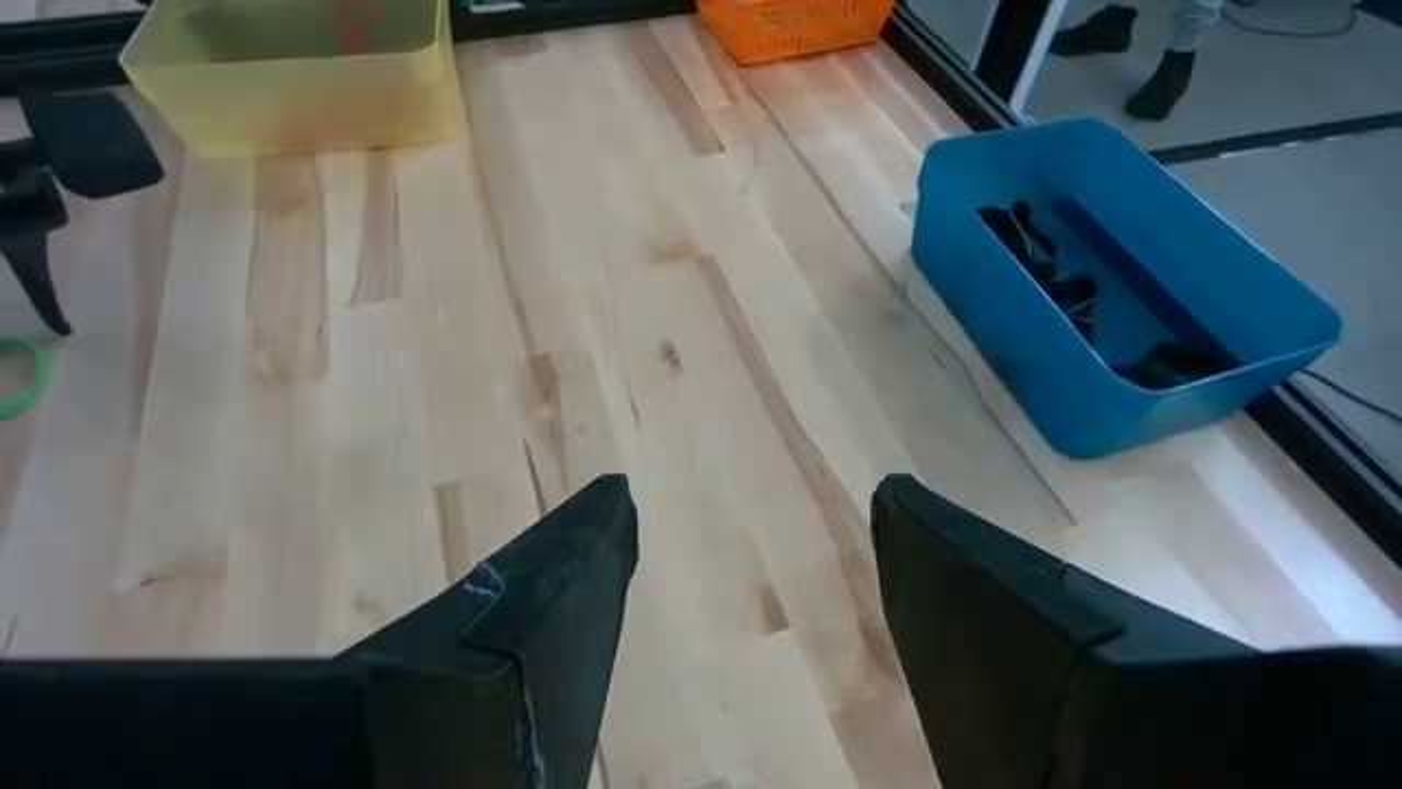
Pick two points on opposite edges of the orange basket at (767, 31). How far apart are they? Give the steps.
Actual span ≈ 13.6 cm
Opposite edges: (713, 32), (879, 32)
Span in the image = 879 − 713 = 166 px
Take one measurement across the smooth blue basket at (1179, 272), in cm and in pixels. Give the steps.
Actual span ≈ 14.0 cm
Opposite edges: (984, 357), (1196, 197)
Span in the image = √((1196 − 984)² + (357 − 197)²) = 266 px
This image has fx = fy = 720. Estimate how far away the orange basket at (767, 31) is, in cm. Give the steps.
Depth = focal length × actual span ÷ span in the image = 720 × 13.6 ÷ 166 = 59.0 cm
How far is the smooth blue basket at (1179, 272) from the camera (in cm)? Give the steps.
Depth = focal length × actual span ÷ span in the image = 720 × 14.0 ÷ 266 = 37.9 cm
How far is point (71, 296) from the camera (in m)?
0.389
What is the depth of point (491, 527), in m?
0.315
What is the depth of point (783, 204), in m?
0.458
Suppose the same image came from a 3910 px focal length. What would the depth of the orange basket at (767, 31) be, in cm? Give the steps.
Depth = focal length × actual span ÷ span in the image = 3910 × 13.6 ÷ 166 = 320.3 cm
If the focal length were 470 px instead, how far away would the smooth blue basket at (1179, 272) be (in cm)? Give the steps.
Depth = focal length × actual span ÷ span in the image = 470 × 14.0 ÷ 266 = 24.7 cm
